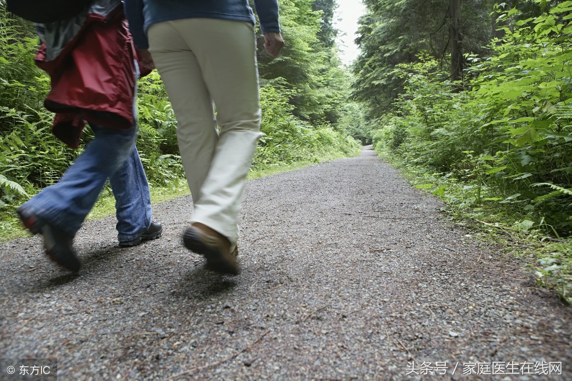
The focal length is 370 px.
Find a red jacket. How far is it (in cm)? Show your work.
Pixel: (93, 77)
Endpoints: (71, 146), (119, 7)
Size in the image = √((119 - 71)² + (146 - 7)²) = 147 px
Actual size ≈ 50.6 cm
Distance from the camera = focal length × actual size / size in the image = 370 × 50.6 / 147 = 127.4 cm
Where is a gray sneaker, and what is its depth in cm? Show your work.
Pixel: (145, 236)
Endpoints: (119, 246), (162, 227)
Size in the image = √((162 - 119)² + (246 - 227)²) = 47 px
Actual size ≈ 22.6 cm
Distance from the camera = focal length × actual size / size in the image = 370 × 22.6 / 47 = 177.9 cm
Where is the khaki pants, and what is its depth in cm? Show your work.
Pixel: (194, 97)
Endpoints: (200, 18), (232, 248)
Size in the image = √((232 - 200)² + (248 - 18)²) = 232 px
Actual size ≈ 77.6 cm
Distance from the camera = focal length × actual size / size in the image = 370 × 77.6 / 232 = 123.8 cm
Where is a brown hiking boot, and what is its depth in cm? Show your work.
Pixel: (212, 248)
Endpoints: (188, 228), (238, 271)
Size in the image = √((238 - 188)² + (271 - 228)²) = 66 px
Actual size ≈ 19.6 cm
Distance from the camera = focal length × actual size / size in the image = 370 × 19.6 / 66 = 109.9 cm
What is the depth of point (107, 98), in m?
1.249
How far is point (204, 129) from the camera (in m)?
1.291
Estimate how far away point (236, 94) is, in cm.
124.4
